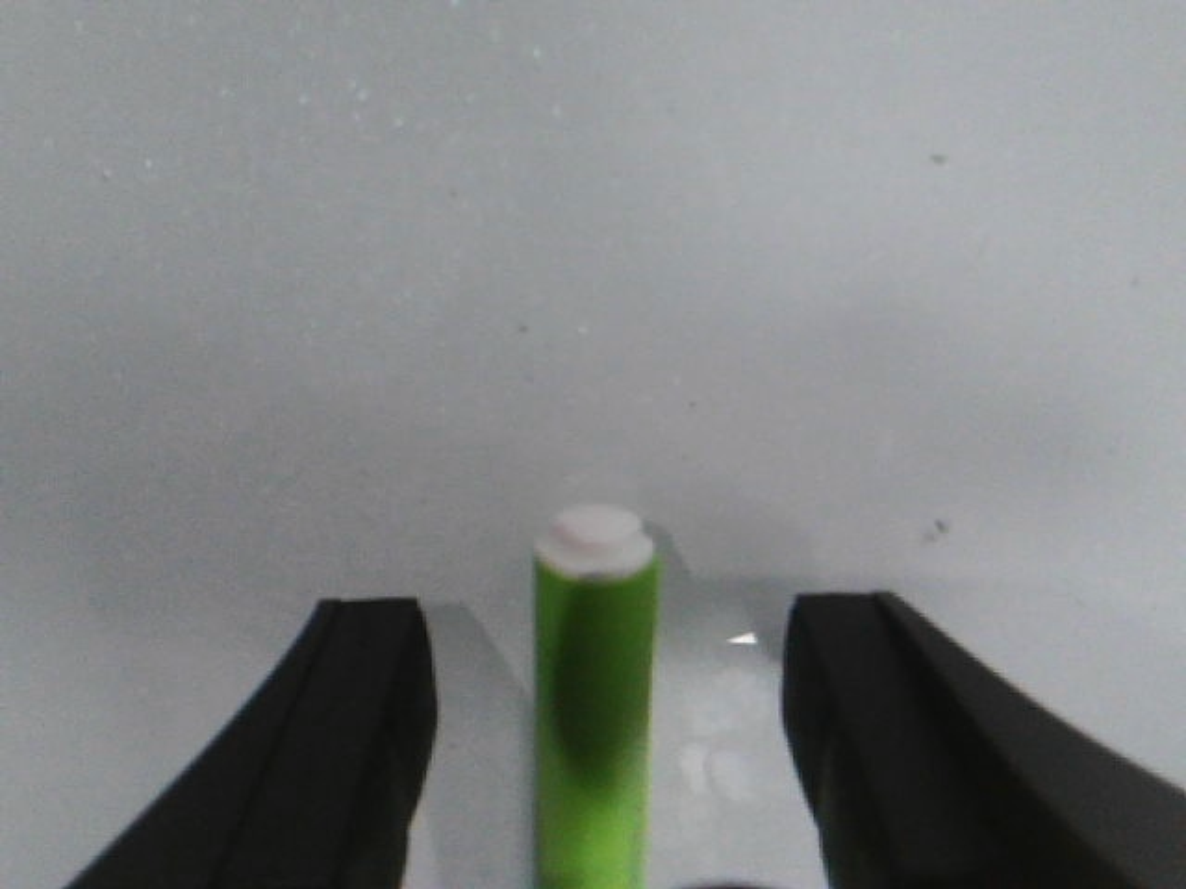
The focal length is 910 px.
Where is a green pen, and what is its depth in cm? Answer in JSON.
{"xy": [595, 556], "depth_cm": 11.7}
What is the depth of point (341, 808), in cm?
7.8
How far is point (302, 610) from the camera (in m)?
0.13
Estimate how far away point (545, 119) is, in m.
0.11
